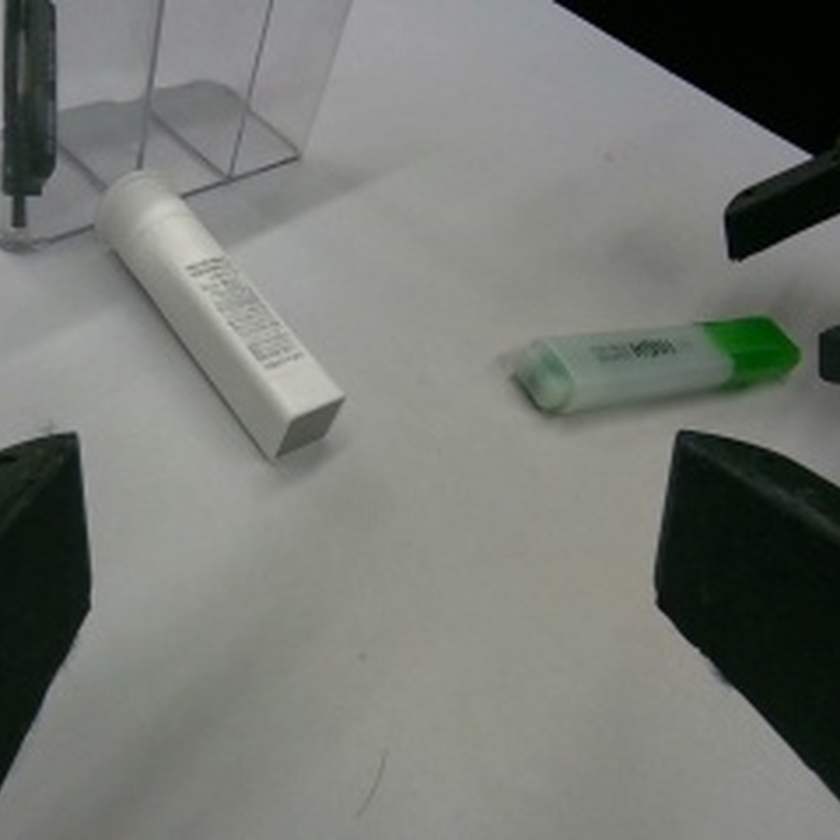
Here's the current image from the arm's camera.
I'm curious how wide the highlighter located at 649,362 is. 2.4 centimetres
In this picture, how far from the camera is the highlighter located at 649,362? 24.3 centimetres
